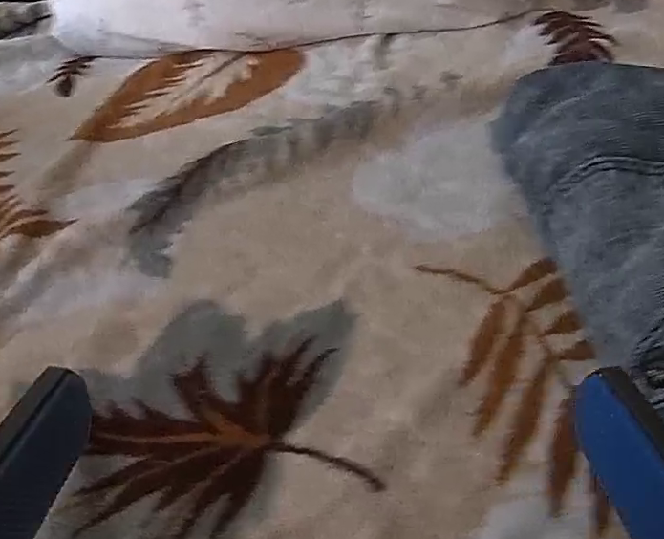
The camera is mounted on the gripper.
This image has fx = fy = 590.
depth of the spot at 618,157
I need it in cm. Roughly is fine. Somewhere near 22 centimetres.
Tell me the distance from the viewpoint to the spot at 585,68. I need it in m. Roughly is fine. The camera is 0.25 metres from the spot at 585,68.
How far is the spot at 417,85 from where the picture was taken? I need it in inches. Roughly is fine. Roughly 14 inches from the viewpoint.
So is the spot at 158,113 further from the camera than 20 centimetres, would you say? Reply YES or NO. YES.
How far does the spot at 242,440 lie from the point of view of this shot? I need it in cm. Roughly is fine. Around 21 centimetres.
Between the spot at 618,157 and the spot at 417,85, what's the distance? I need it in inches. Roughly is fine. About 6 inches, straight-line.
